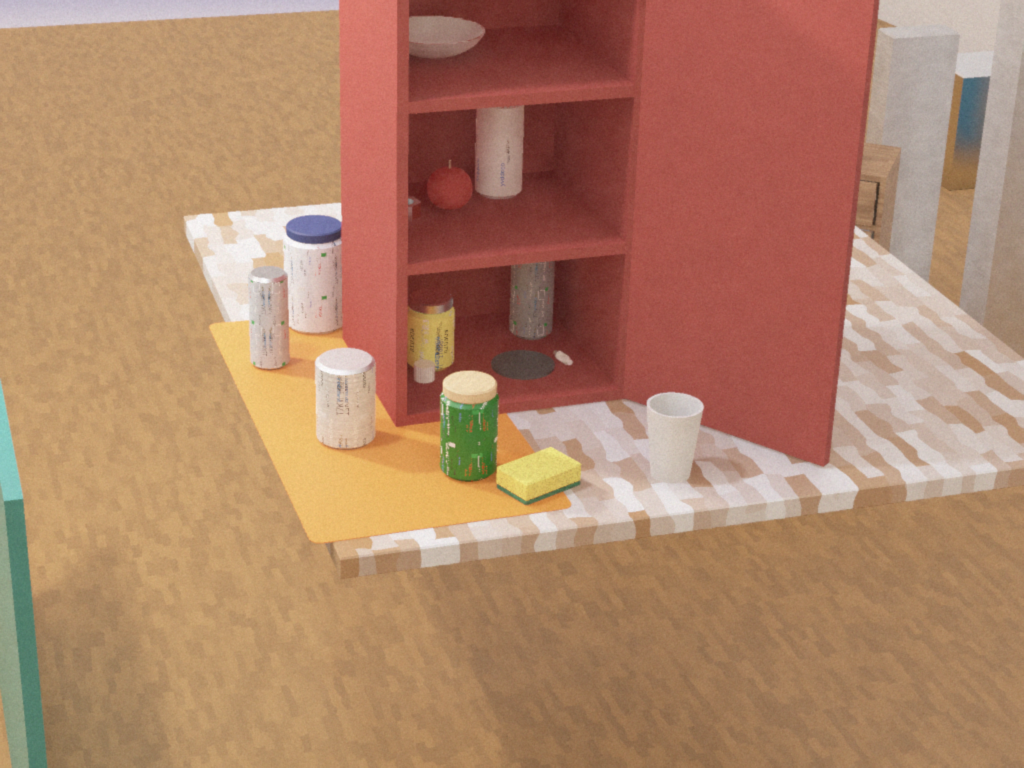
Operator: Figure out whether point (507, 292) or the sponge seen at (538, 476) is nearer the camera.
Robot: The sponge seen at (538, 476)
Operator: Find the depth of point (271, 342). (Unit: feet)
Robot: ~8.8 feet
Operator: Of point (320, 179) and point (347, 385), which lies nearer to the camera?
Robot: Point (347, 385)
Operator: What's the 3D distance the sponge seen at (538, 476) to the can seen at (345, 398)? (Unit: feet)
Robot: ~0.9 feet
Operator: nearer the camera? the cap seen at (424, 371) or point (739, 756)
Robot: The cap seen at (424, 371)
Operator: What's the distance from my viewpoint to the can seen at (345, 398)? (Unit: feet)
Robot: ~8.1 feet
Operator: I'm wondering how far point (339, 327) is from the cap seen at (424, 371). (Unit: feet)
Robot: ~0.8 feet
Operator: What's the distance from my viewpoint to point (638, 343)? (Unit: feet)
Robot: ~8.5 feet
